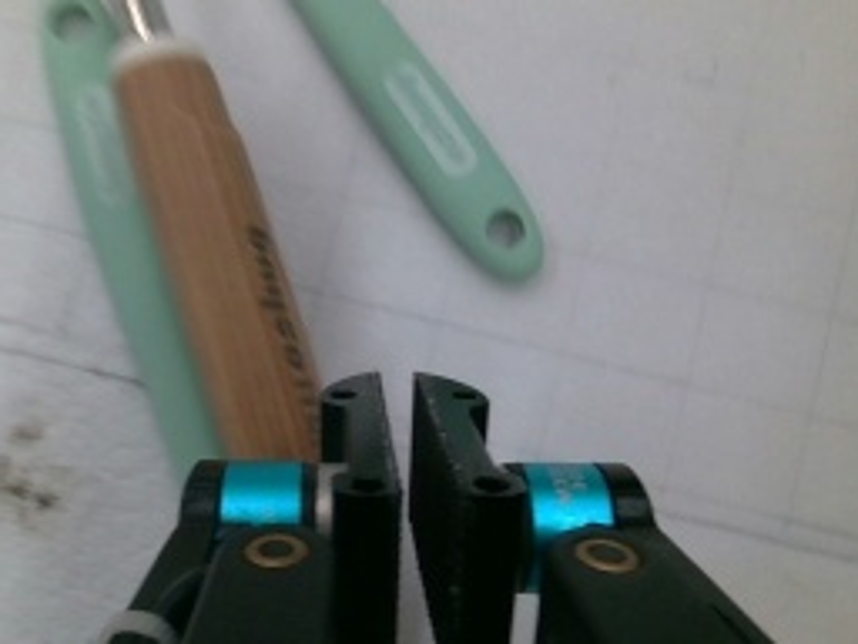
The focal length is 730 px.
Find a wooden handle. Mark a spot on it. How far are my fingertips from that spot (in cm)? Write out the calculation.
Where the fingertips would meet: pixel (387, 449), depth ≈ 11.4 cm
Wooden handle: pixel (186, 142), depth ≈ 12.0 cm
Ahead = object depth − fingertip depth = 12.0 − 11.4 = 0.6 cm
Right of the fingertips ≈ -3.3 cm
Down from the fingertips ≈ -5.0 cm
Total distance = √(ahead² + right² + down²) = √(0.6² + (-3.3)² + (-5.0)²) = 6.0 cm
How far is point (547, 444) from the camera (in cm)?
13.8
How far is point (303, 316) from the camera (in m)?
0.14
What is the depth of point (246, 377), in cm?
11.9
